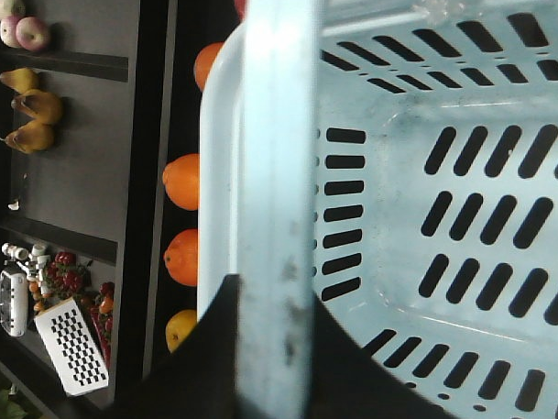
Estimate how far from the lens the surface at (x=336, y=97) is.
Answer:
264 mm.
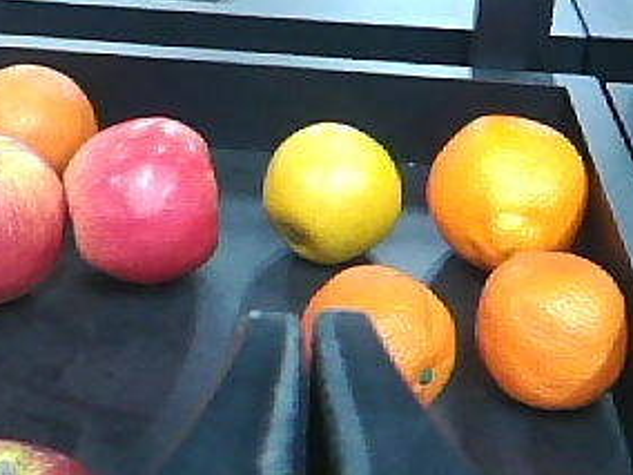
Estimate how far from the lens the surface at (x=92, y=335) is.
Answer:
603 mm.
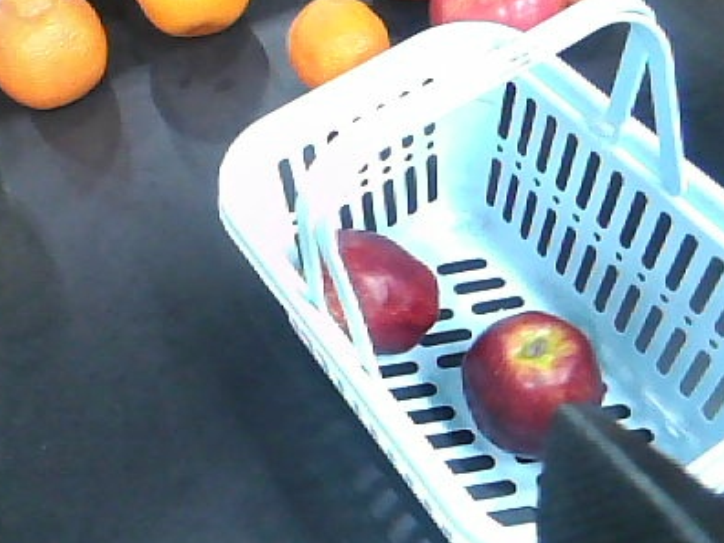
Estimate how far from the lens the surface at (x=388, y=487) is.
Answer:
523 mm.
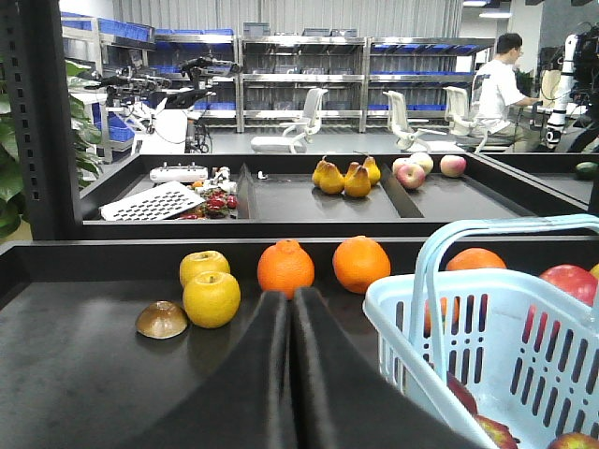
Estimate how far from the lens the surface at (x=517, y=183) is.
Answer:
1277 mm.
